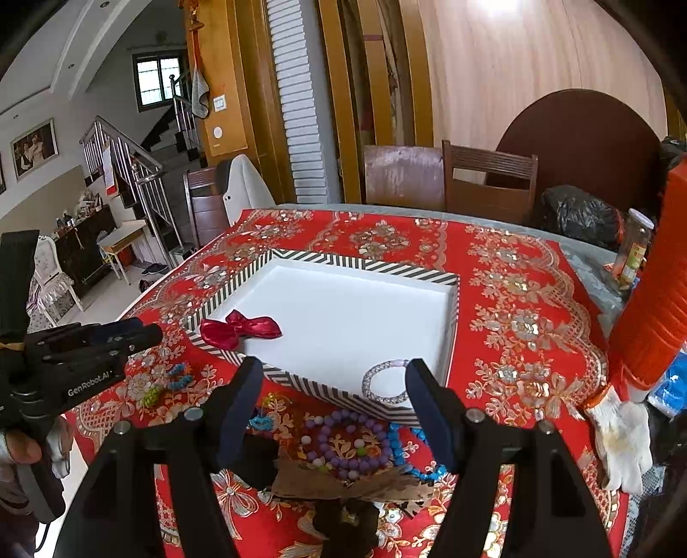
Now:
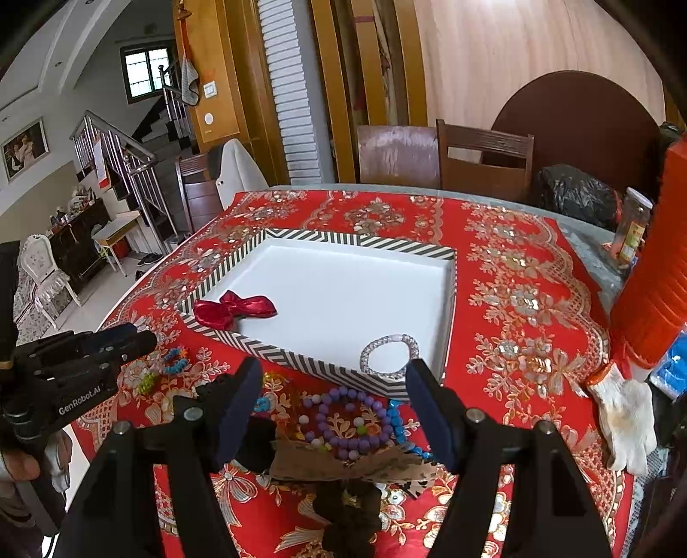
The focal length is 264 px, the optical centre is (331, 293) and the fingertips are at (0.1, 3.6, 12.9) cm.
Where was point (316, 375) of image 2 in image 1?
[319, 398]
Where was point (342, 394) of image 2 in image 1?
[344, 416]
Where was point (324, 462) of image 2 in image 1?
[325, 481]
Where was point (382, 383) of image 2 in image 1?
[383, 408]
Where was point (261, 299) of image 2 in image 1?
[267, 320]
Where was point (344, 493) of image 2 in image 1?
[343, 511]
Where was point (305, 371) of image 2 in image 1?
[308, 393]
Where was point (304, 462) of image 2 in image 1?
[305, 480]
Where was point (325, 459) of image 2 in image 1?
[326, 478]
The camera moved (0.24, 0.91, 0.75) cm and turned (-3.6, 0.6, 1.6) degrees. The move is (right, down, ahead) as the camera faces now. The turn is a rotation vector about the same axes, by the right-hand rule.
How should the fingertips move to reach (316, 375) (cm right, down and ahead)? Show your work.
In image 1: (319, 398)
Lens distortion: small
Without the rotation = (319, 398) rotated by (3.6, -0.6, -1.6) degrees = (319, 380)
Shift in y = 380 - 375 = 5 px, too small to triangulate
Depth by eye ≈ 24.9 cm
Right of the camera ≈ -1.5 cm
Down from the camera ≈ 8.0 cm
Offset = (right, down, depth) - fingertips = (-1.5, 8.0, 24.9) - (0.1, 3.6, 12.9) = (-1.6, 4.4, 12.0) cm
Between the fingers? no
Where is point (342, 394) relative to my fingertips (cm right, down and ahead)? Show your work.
In image 1: (344, 416)
Lens distortion: small
Without the rotation = (344, 416) rotated by (3.6, -0.6, -1.6) degrees = (344, 396)
Shift in x = 344 - 342 = 2 px, too small to triangulate
Depth by eye ≈ 23.3 cm
Right of the camera ≈ 1.0 cm
Down from the camera ≈ 9.4 cm
Offset = (right, down, depth) - fingertips = (1.0, 9.4, 23.3) - (0.1, 3.6, 12.9) = (0.9, 5.8, 10.4) cm
Between the fingers? no
